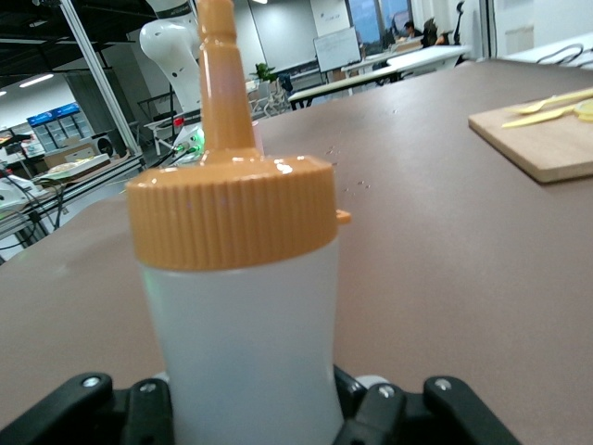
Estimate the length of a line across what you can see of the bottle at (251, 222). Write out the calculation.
Actual span: about 5.9 cm
Opposite edges: (132, 227), (337, 219)
Span in the image = sqrt((337 - 132)^2 + (227 - 219)^2) = 205 px
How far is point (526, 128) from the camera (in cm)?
50.7
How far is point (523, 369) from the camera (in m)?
0.19
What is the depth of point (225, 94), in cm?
10.4
